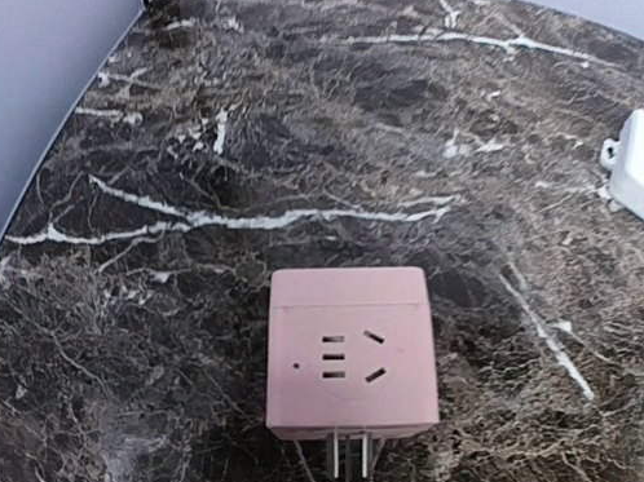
1. The pink cube adapter at (351, 349) width in mm? Digits only.
58
